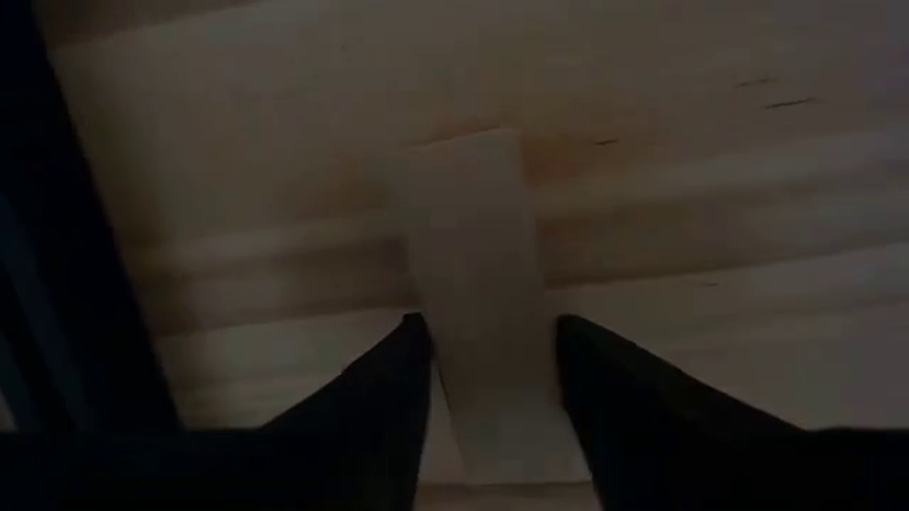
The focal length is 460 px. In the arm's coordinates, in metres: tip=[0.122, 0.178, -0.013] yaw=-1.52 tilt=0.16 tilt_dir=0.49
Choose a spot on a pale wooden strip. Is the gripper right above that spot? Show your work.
Pale wooden strip: at (475, 307)
Going straight down, the gripper lands at: (500, 339)
Offset right in the picture ≈ -0.005 m
Offset up in the picture ≈ 0.012 m
Picture right, in the arm's axes = (cos(yaw), sin(yaw)) = (cos(-1.52), sin(-1.52)) = (0.051, -0.999)
Picture up, in the arm's axes = (-sin(yaw), cos(yaw)) = (0.999, 0.051)
Move = offset right * picture right + offset up * picture up = -0.005 * (0.051, -0.999) + 0.012 * (0.999, 0.051) = (0.012, 0.006) m
Target = tip + move = (0.122, 0.178) + (0.012, 0.006) = (0.134, 0.184) m
Length of the move = sqrt(0.012^2 + 0.006^2) = 0.013 m
Lined up (within 0.02 m)? 0.013 < 0.02, so yes
